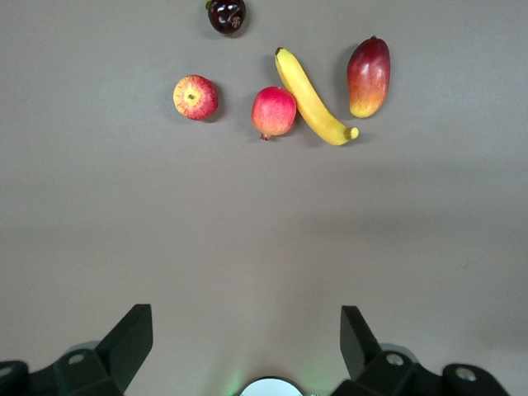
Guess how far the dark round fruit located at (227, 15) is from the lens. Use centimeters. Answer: Around 49.6 cm.
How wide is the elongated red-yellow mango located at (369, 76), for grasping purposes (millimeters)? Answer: Around 65 mm.
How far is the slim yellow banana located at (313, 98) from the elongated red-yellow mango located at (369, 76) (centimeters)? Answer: Around 9.1 cm.
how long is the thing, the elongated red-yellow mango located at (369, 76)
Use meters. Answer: Around 0.119 m.
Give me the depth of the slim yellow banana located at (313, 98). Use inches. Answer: Around 20.8 in.
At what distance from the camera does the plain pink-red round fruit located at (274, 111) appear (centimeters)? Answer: Around 50.2 cm.
